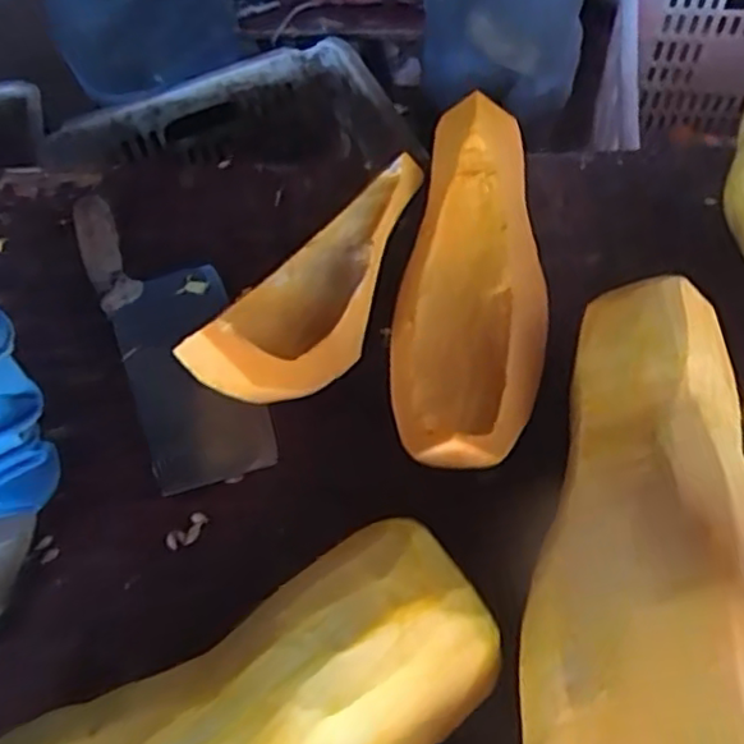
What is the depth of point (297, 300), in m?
0.529
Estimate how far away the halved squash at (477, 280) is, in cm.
53.9
